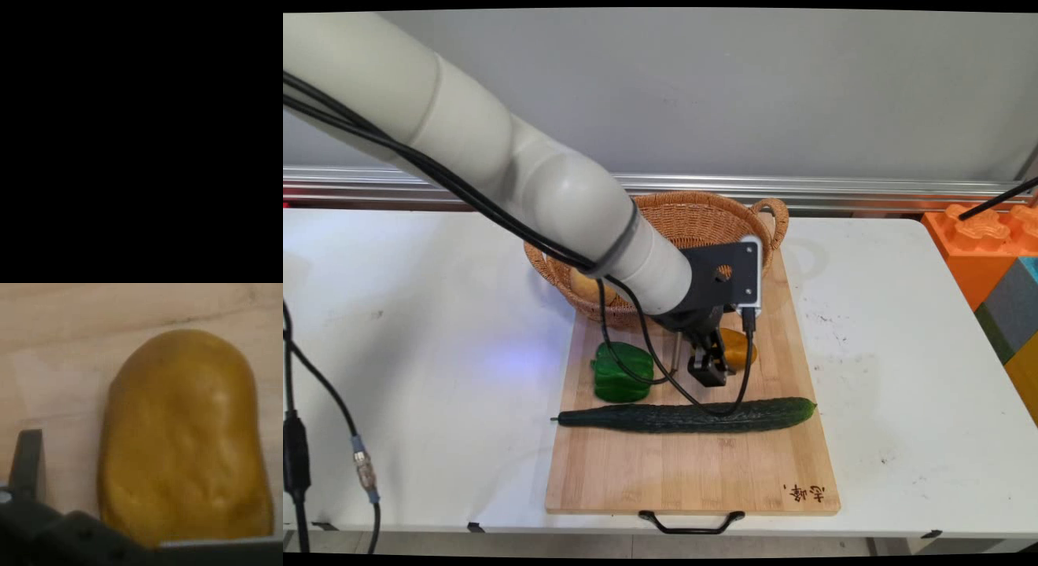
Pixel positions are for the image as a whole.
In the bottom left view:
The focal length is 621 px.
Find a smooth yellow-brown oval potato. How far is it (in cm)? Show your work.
Position in the image: (182, 435)
Edge pixels: (100, 444), (257, 429)
Size in pixels = √((257 - 100)² + (444 - 429)²) = 158 px
Physical size ≈ 5.4 cm
Distance = focal length × physical size / size in pixels = 621 × 5.4 / 158 = 21.2 cm
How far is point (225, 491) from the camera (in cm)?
19.8
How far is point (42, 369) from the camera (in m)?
0.281
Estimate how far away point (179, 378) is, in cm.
21.4
